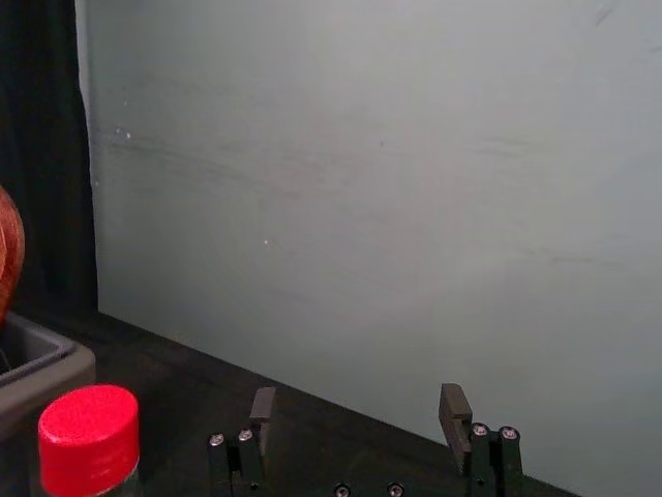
measured distance the surface at (349, 355) to the surface at (199, 106) (cm)	52.7
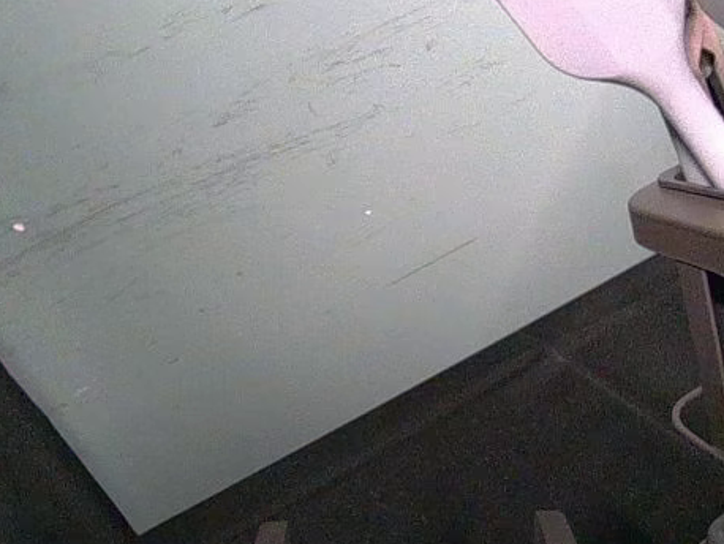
measured distance the surface at (305, 256) to the surface at (207, 296) (cm)	11.5
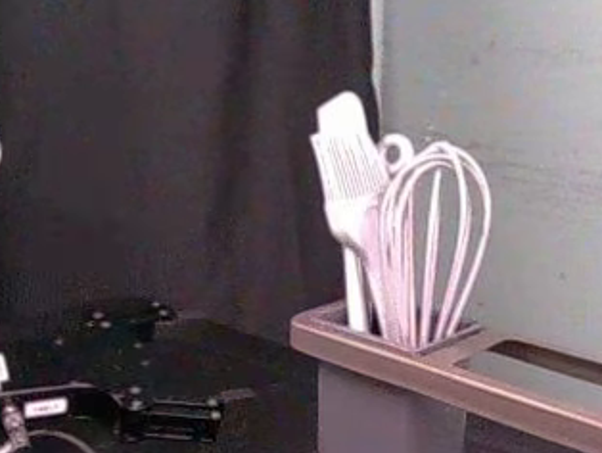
measured distance the surface at (196, 189) to the surface at (407, 162) (cm)	63.6
